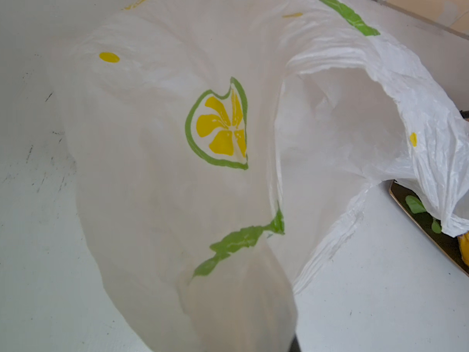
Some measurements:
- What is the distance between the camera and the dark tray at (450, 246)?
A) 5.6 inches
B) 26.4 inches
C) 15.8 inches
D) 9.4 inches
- C
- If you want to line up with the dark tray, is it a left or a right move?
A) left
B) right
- B
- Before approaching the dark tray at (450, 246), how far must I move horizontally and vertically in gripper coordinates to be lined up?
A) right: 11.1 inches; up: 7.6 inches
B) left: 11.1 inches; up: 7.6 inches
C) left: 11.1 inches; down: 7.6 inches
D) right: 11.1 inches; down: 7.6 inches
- D
